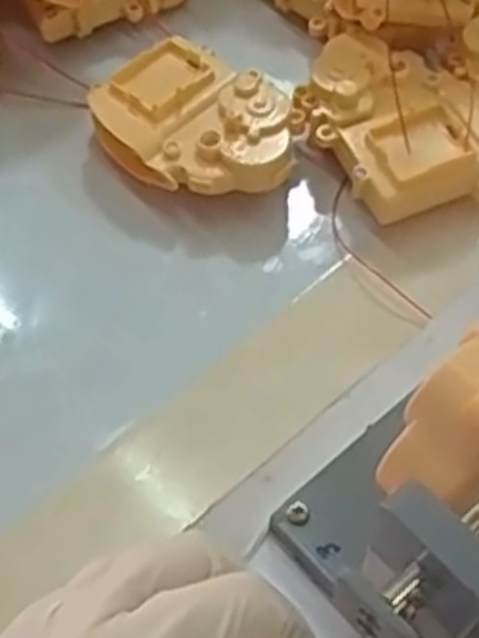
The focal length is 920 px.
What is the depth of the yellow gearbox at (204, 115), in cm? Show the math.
Edges: (91, 113), (294, 113)
Actual size ≈ 9.6 cm
Apparent size = 294 − 91 = 203 px
Depth = focal length × actual size / apparent size = 920 × 9.6 / 203 = 43.5 cm
